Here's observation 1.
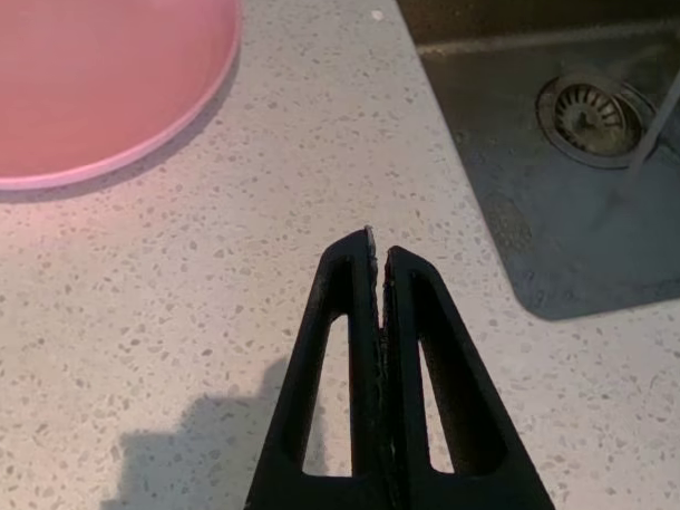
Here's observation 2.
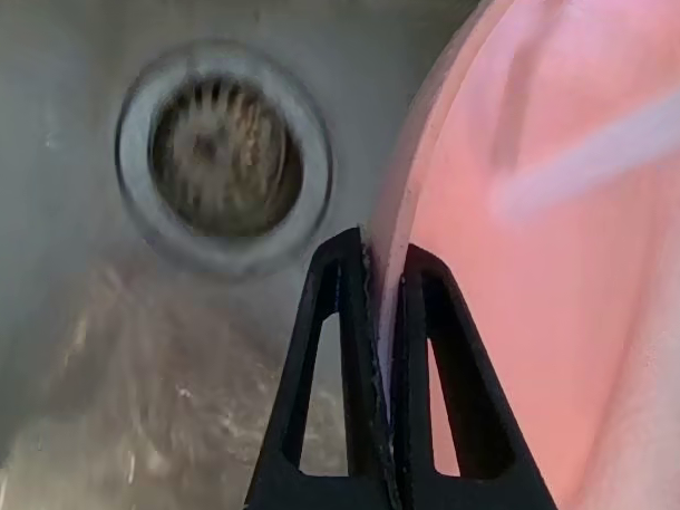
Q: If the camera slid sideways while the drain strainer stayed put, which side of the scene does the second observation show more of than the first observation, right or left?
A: right
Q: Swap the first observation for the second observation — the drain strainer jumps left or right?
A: left
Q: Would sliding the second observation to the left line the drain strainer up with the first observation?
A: no
